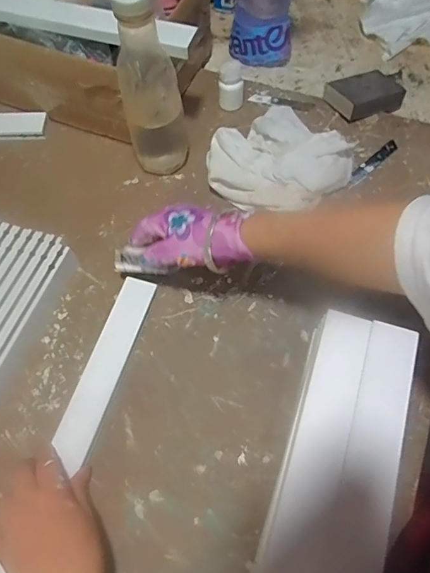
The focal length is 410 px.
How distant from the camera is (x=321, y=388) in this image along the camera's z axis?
0.355 meters

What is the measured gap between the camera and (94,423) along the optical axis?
0.438m

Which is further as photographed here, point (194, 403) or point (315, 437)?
point (194, 403)

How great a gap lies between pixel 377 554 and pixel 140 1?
51.6cm

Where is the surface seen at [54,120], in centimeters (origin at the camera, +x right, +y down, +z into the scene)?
(-24.8, -25.7, 63.5)

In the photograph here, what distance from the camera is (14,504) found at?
1.145 ft

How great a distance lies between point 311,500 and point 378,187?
1.394ft

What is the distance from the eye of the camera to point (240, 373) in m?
0.461

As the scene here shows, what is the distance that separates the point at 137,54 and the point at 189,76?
24.7 centimetres

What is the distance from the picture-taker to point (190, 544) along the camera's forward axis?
39.2cm

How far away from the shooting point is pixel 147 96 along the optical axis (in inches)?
18.84

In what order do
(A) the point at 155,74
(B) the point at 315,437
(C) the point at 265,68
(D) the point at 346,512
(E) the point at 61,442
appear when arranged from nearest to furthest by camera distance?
(D) the point at 346,512
(B) the point at 315,437
(E) the point at 61,442
(A) the point at 155,74
(C) the point at 265,68

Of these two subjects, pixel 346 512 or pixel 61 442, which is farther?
pixel 61 442

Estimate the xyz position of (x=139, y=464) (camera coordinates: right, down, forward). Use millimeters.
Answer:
(-78, 185, 423)

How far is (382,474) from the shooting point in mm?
313

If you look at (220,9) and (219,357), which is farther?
(220,9)

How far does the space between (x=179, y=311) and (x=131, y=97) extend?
0.261 metres

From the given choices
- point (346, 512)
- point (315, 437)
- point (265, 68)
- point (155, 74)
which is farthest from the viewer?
point (265, 68)

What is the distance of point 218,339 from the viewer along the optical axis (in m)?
0.479

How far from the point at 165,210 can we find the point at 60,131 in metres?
0.301

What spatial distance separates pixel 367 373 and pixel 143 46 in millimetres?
406

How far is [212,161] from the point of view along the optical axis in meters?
0.563

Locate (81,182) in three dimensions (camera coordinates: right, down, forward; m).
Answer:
(-0.192, -0.149, 0.590)
